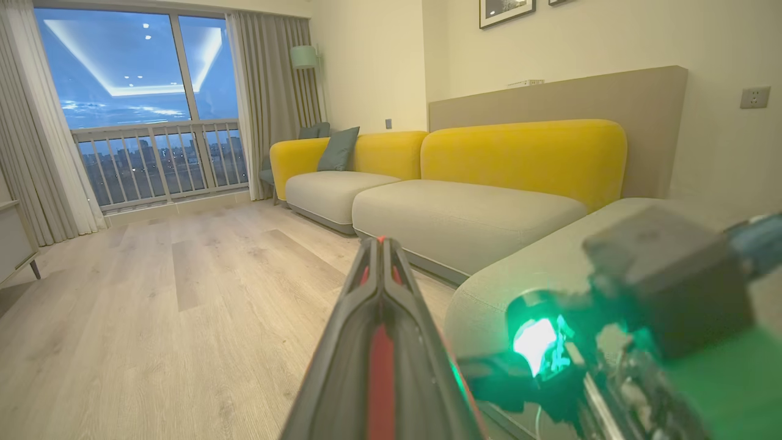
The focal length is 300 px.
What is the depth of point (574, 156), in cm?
137.9
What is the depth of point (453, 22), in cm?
257.6
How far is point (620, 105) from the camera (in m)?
1.412
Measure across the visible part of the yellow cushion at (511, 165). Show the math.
Actual span ≈ 120.9 cm
Edge pixels: (421, 165), (624, 165)
Span in the image = 624 − 421 = 203 px
